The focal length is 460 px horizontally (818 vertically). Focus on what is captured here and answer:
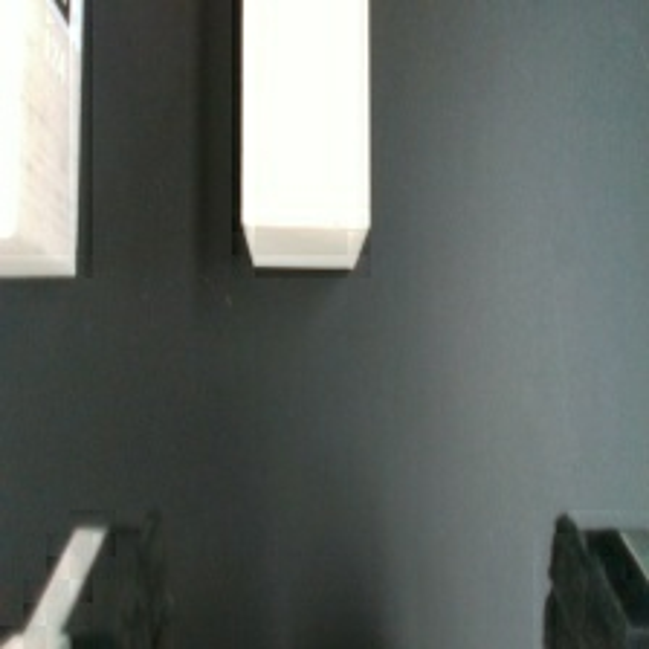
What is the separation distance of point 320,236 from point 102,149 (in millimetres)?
71

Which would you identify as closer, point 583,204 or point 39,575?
point 39,575

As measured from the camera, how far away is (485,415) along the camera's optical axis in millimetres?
140

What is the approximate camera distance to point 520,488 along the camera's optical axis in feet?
0.46

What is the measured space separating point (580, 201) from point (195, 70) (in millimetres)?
125

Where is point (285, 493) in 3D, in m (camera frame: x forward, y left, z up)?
(0.133, 0.013, -0.029)

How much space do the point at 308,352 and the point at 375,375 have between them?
21 mm

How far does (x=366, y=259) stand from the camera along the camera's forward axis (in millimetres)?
142

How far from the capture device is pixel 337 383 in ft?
0.45

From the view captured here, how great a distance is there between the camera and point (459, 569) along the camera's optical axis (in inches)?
5.32

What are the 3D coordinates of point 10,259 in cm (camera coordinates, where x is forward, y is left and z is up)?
(11.5, 8.0, 0.8)

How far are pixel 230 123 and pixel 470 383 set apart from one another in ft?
0.28

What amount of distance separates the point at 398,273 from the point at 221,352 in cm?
5.5

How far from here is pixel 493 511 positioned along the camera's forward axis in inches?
5.41

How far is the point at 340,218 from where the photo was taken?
4.37 inches

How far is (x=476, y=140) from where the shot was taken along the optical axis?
14.8 cm

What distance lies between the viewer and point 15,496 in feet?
0.42

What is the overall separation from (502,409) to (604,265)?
1.71 inches

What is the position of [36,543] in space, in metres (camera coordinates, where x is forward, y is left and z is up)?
(0.127, 0.081, -0.035)
